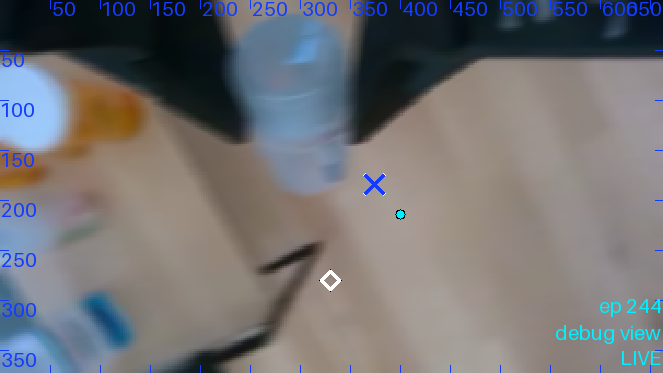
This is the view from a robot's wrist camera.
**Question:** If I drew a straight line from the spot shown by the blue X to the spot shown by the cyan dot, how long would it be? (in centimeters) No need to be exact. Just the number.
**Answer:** 4

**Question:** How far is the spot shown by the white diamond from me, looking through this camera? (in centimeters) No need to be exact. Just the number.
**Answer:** 39

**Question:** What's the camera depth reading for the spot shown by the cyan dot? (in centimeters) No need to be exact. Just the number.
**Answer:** 37

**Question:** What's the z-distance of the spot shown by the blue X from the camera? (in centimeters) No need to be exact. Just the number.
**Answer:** 37

